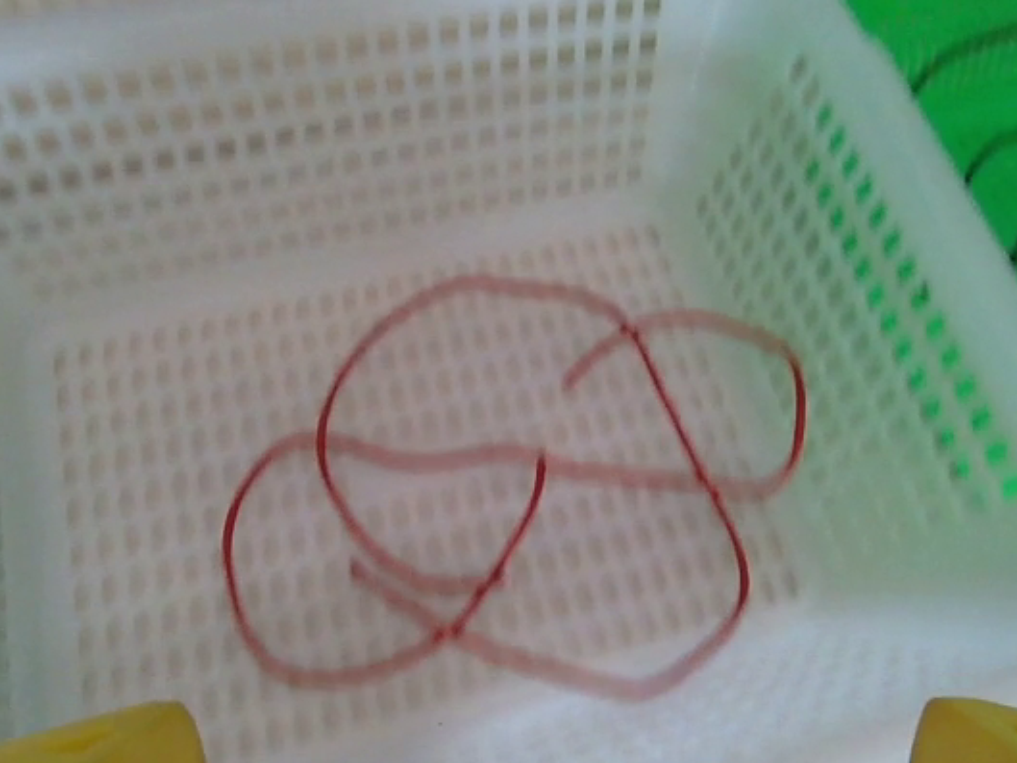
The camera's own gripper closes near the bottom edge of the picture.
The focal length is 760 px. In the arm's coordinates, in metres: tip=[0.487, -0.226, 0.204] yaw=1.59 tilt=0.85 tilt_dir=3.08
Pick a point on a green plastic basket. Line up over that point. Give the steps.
Green plastic basket: at (1006, 66)
Spot straight below the gripper: (516, 761)
Gap right in the picture: about 0.233 m
Gap up in the picture: about 0.305 m
Picture right, in the arm's axes = (cos(yaw), sin(yaw)) = (cos(1.59), sin(1.59)) = (-0.019, 1.000)
Picture up, in the arm's axes = (-sin(yaw), cos(yaw)) = (-1.000, -0.019)
Move = gap right * picture right + gap up * picture up = 0.233 * (-0.019, 1.000) + 0.305 * (-1.000, -0.019) = (-0.309, 0.227) m
Goal = tip + move = (0.487, -0.226) + (-0.309, 0.227) = (0.178, 0.001) m
Distance to move = sqrt((-0.309)^2 + 0.227^2) = 0.383 m
Lined up before moving (within 0.02 m)? 0.383 >= 0.02, so no
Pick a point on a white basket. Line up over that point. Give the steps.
White basket: at (181, 200)
Spot straight below the gripper: (516, 761)
Gap right in the picture: about -0.123 m
Gap up in the picture: about 0.191 m
Picture right, in the arm's axes = (cos(yaw), sin(yaw)) = (cos(1.59), sin(1.59)) = (-0.019, 1.000)
Picture up, in the arm's axes = (-sin(yaw), cos(yaw)) = (-1.000, -0.019)
Move = gap right * picture right + gap up * picture up = -0.123 * (-0.019, 1.000) + 0.191 * (-1.000, -0.019) = (-0.189, -0.127) m
Goal = tip + move = (0.487, -0.226) + (-0.189, -0.127) = (0.298, -0.353) m
Distance to move = sqrt((-0.189)^2 + (-0.127)^2) = 0.228 m
Lined up before moving (within 0.02 m)? 0.228 >= 0.02, so no
